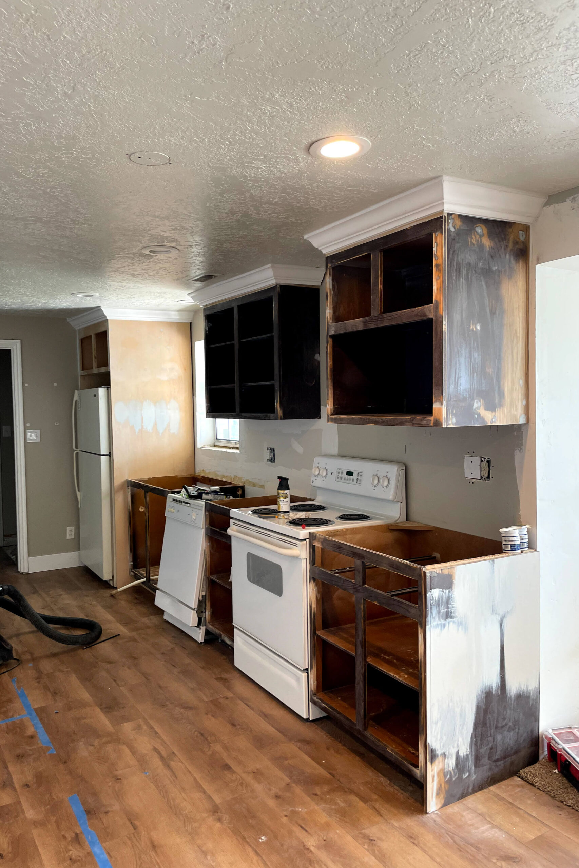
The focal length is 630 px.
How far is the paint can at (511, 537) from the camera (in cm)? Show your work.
Edge pixels: (510, 526), (510, 552)
True size ≈ 10.0 cm
Size in pixels = 552 - 526 = 26 px
Depth = focal length * true size / size in pixels = 630 * 10.0 / 26 = 242.3 cm
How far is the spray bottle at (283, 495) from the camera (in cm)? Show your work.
Edge pixels: (283, 476), (283, 514)
True size ≈ 20.6 cm
Size in pixels = 514 - 476 = 38 px
Depth = focal length * true size / size in pixels = 630 * 20.6 / 38 = 341.5 cm
